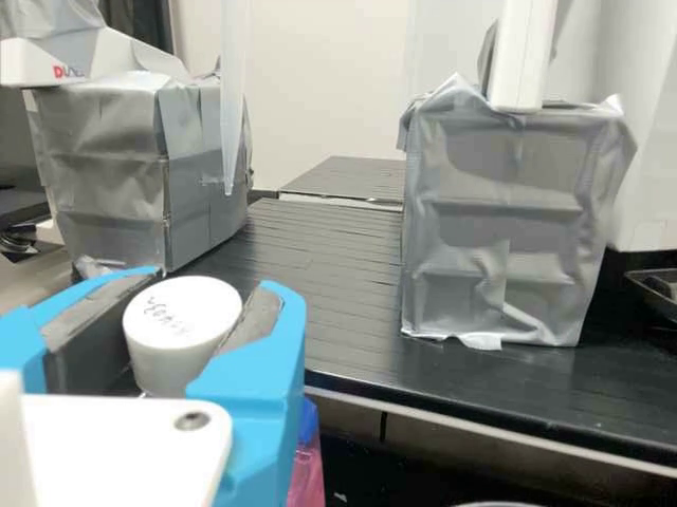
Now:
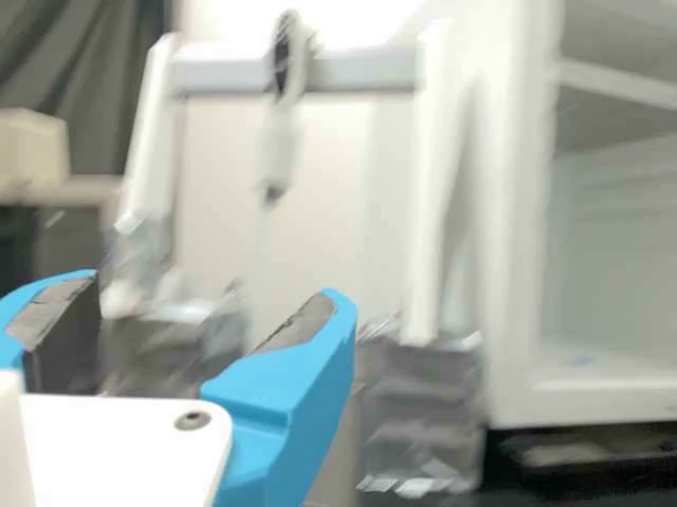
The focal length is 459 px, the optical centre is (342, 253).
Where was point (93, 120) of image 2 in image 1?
out of view
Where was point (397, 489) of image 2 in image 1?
[462, 335]
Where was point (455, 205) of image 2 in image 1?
out of view
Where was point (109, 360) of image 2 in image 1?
[48, 158]
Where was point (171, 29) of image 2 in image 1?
out of view
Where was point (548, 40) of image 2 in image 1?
out of view
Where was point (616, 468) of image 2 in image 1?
out of view
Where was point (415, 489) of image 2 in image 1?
[487, 338]
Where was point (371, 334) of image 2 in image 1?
[431, 96]
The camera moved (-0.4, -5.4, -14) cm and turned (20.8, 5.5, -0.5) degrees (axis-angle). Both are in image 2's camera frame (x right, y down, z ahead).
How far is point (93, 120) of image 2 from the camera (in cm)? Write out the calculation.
In image 1: out of view, so can't triangulate
Estimated depth ~ 140.0 cm
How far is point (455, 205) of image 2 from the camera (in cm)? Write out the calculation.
In image 1: out of view, so can't triangulate
Estimated depth ~ 42.2 cm
